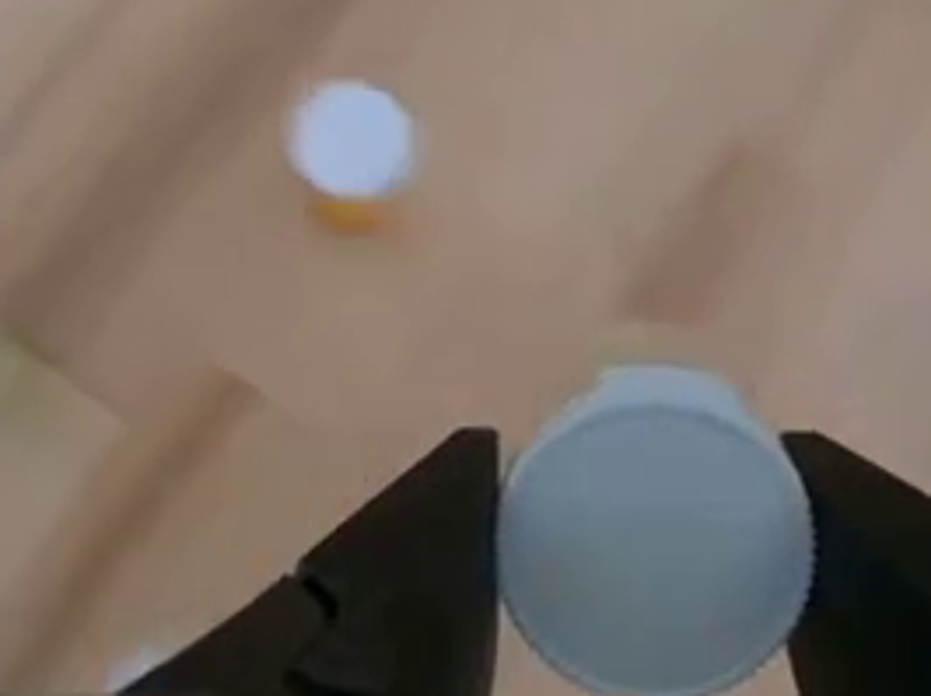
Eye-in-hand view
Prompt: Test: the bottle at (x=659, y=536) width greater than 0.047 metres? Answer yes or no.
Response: no

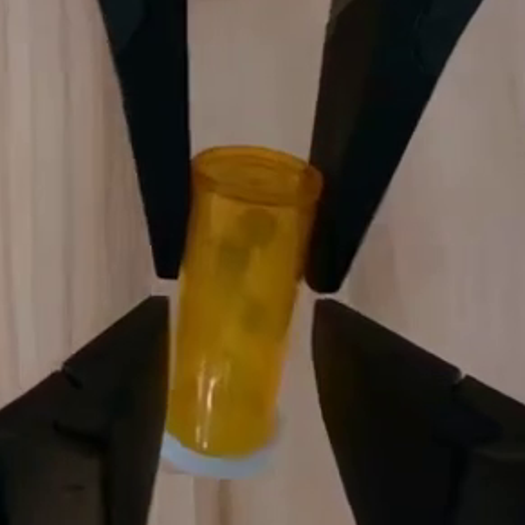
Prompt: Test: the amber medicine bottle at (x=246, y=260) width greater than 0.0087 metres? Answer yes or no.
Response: yes

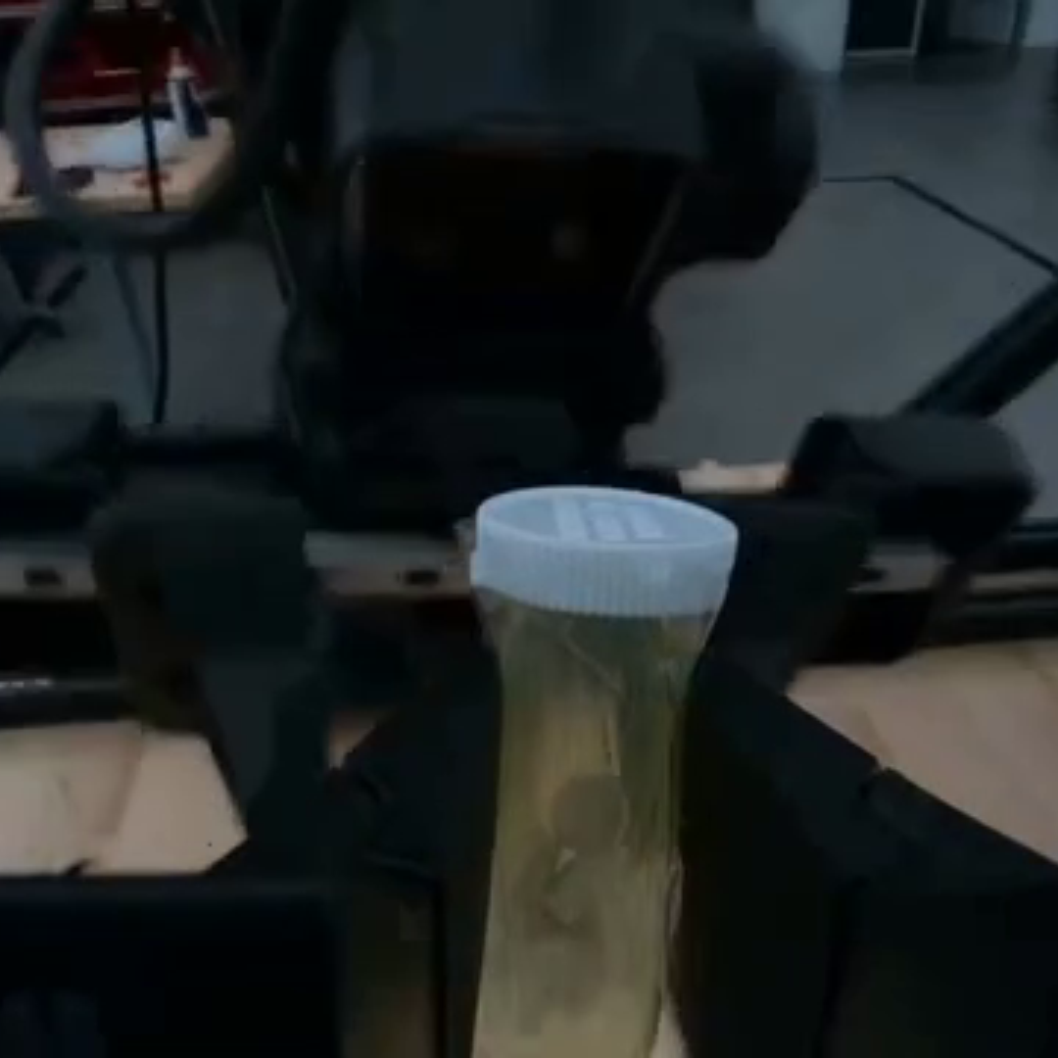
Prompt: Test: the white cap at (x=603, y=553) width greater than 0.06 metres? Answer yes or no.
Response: no

